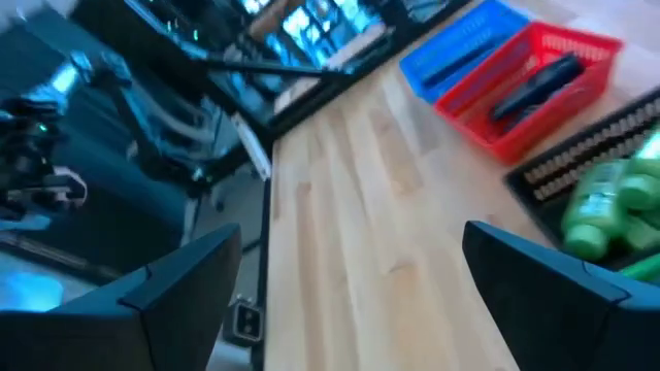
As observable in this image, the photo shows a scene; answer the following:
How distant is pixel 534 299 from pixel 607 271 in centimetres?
1.5

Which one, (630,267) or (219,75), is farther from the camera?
(219,75)

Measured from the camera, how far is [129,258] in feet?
7.123

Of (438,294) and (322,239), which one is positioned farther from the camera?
(322,239)

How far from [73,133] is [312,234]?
2.443 m

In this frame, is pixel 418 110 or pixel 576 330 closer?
pixel 576 330

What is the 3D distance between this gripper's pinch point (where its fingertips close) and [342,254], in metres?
0.350

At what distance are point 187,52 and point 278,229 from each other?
0.361m

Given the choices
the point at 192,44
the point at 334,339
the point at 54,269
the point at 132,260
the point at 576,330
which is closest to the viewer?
the point at 576,330

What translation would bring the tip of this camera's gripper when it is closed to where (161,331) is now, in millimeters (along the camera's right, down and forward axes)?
(-43, 10, -45)

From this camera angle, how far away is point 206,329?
0.083 meters

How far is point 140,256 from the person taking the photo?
224.9cm

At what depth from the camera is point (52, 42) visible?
7.817ft

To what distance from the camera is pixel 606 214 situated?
0.793 ft

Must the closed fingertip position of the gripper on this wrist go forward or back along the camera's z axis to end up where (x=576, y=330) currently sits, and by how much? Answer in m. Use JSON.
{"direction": "back", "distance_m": 0.044}

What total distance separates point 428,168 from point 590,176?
18.6 cm

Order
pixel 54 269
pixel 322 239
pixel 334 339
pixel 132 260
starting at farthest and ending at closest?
pixel 132 260 > pixel 54 269 > pixel 322 239 > pixel 334 339

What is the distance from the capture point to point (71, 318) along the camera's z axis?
0.045 metres

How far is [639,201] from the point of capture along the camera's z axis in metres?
0.235

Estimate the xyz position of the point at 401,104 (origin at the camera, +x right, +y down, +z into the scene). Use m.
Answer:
(0.121, -0.131, 0.554)

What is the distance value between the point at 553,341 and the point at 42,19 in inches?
133.26

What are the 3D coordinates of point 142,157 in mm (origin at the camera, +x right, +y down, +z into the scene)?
(-406, -59, 731)

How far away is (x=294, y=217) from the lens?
0.563 metres

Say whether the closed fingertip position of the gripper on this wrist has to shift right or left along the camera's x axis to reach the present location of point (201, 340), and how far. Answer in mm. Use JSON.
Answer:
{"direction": "left", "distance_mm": 41}

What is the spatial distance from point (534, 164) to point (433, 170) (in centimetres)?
14.5

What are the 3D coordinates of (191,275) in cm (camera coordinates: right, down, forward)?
(-3.1, 2.0, 7.5)

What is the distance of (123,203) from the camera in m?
2.315
